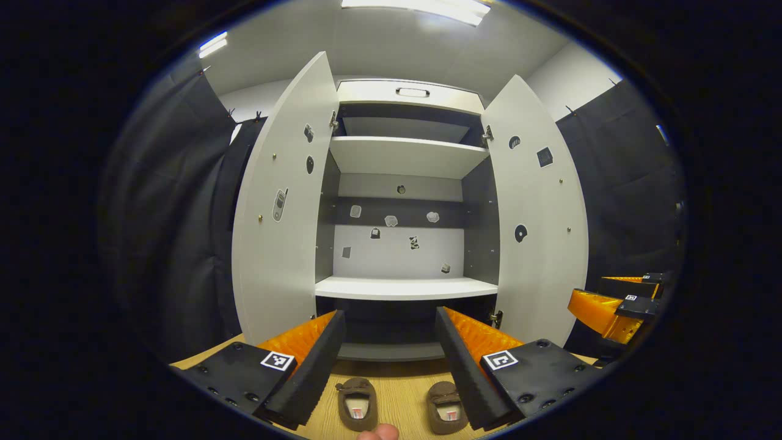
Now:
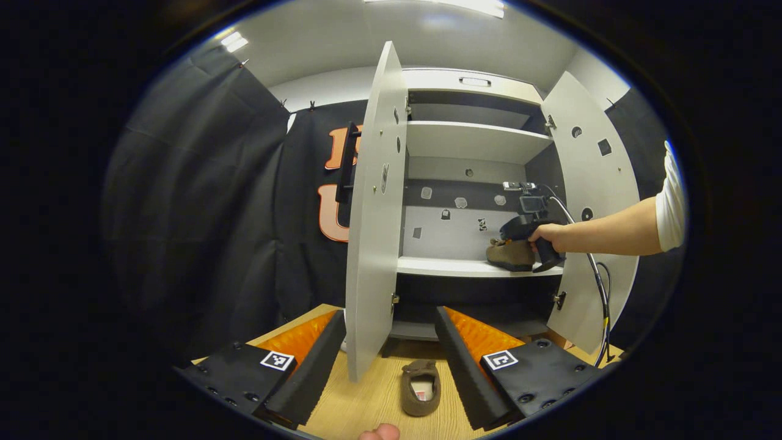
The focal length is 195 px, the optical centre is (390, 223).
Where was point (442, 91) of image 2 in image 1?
[376, 104]
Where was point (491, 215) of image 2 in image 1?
[423, 233]
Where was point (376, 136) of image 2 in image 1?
[266, 160]
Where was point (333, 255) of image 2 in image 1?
hidden
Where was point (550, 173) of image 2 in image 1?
[485, 187]
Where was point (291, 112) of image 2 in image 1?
[237, 123]
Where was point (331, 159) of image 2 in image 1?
hidden
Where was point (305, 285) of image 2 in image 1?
hidden
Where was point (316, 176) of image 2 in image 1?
hidden
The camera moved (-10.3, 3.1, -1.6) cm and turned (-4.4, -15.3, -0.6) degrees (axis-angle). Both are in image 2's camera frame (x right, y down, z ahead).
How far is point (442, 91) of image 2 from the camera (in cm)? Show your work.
Same point in image 1: (376, 104)
Lens distortion: too large to triangulate
Estimated depth ≈ 62.7 cm
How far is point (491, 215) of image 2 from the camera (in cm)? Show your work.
Same point in image 1: (423, 233)
Lens distortion: too large to triangulate
Estimated depth ≈ 94.3 cm
